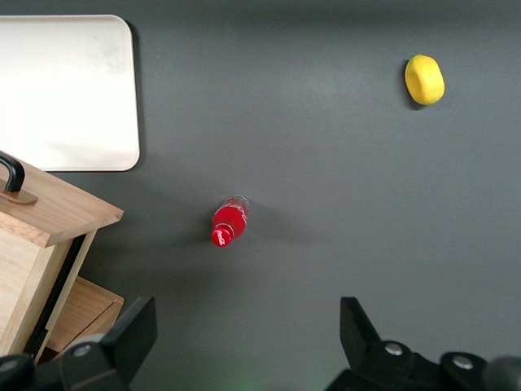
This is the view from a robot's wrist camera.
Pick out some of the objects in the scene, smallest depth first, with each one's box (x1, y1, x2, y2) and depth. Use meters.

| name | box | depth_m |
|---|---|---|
| wooden box | [0, 153, 123, 357] | 0.305 |
| red soda bottle | [211, 196, 249, 247] | 0.453 |
| yellow lemon | [405, 55, 444, 105] | 0.502 |
| white tray | [0, 15, 139, 171] | 0.572 |

